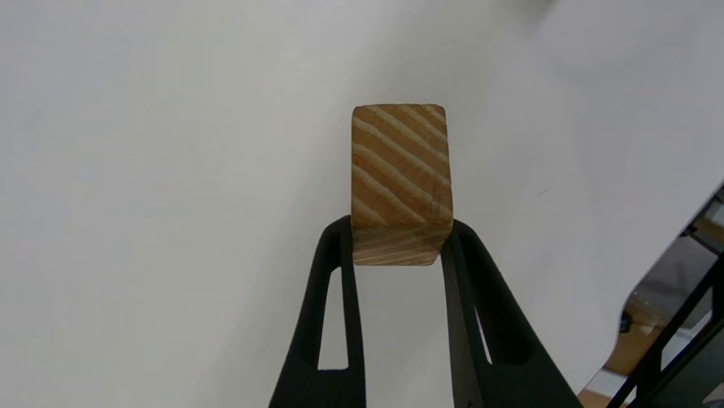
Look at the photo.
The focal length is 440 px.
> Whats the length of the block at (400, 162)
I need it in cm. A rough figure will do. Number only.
4
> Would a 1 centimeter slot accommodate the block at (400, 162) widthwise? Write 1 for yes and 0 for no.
0
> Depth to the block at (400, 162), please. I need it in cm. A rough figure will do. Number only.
11
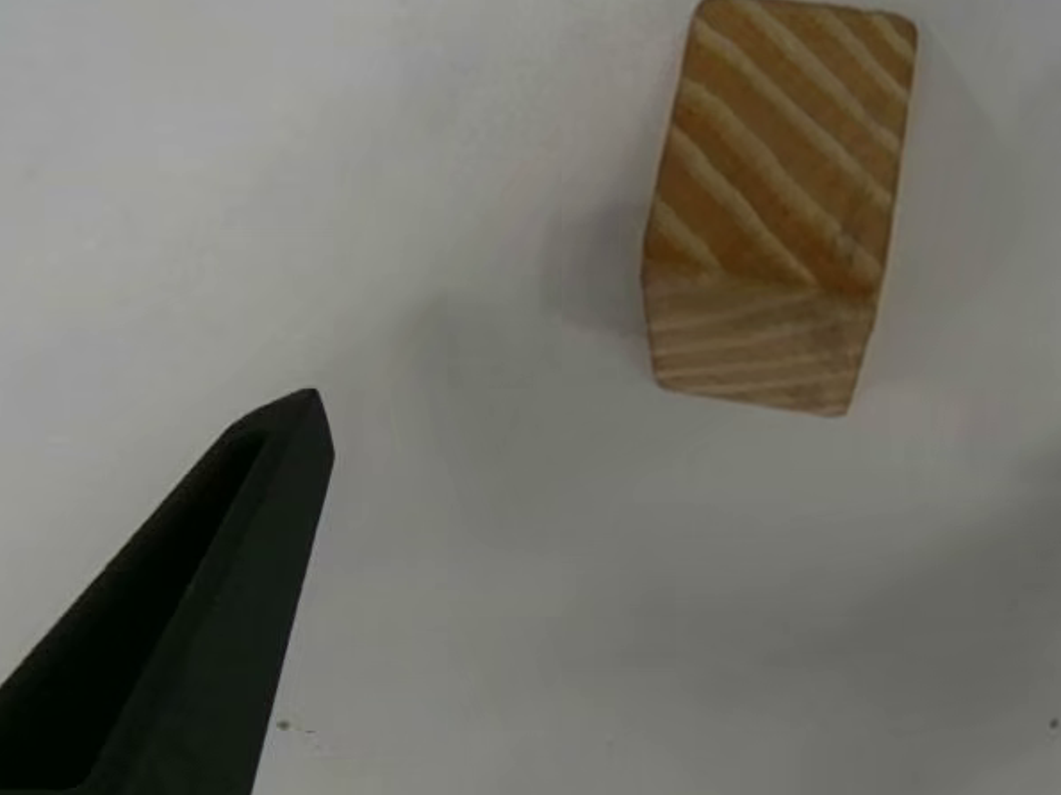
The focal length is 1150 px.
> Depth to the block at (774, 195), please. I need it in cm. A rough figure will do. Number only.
12
